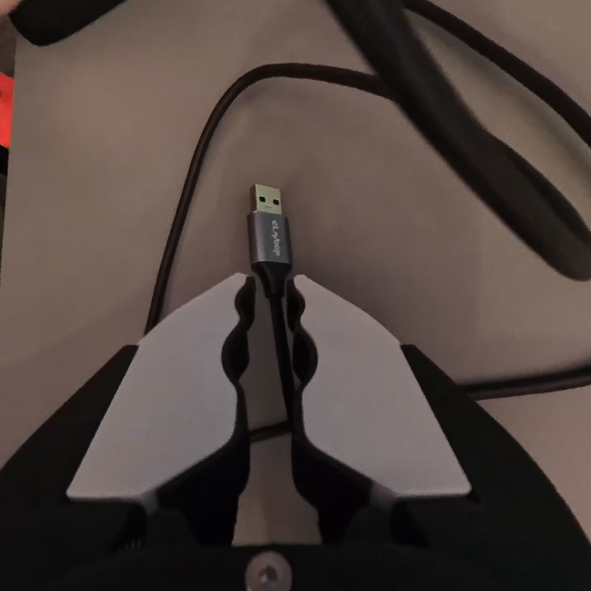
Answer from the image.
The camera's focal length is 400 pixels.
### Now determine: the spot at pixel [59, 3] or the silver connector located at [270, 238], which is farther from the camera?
The spot at pixel [59, 3]

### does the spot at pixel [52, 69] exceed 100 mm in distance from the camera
Yes

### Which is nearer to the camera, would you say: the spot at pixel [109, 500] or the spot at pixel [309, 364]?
The spot at pixel [109, 500]

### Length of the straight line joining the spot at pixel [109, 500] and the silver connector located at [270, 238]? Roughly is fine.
100 mm

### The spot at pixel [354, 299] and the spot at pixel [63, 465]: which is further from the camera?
The spot at pixel [354, 299]

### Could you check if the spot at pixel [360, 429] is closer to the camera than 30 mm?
No

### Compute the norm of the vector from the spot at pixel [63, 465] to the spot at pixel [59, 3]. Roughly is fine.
280 mm

